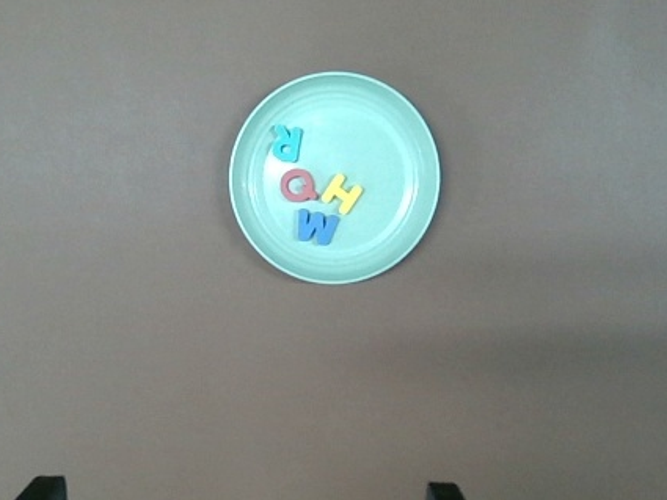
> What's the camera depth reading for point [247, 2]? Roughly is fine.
592 millimeters
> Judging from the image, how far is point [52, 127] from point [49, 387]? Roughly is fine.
272 millimeters
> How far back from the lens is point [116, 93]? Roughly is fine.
596 millimeters
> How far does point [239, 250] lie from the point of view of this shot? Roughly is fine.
612 millimeters
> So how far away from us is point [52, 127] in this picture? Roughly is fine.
597 millimeters
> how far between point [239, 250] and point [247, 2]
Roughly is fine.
240 millimeters
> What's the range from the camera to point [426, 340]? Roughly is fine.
625 millimeters
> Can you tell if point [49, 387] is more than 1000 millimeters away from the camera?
No
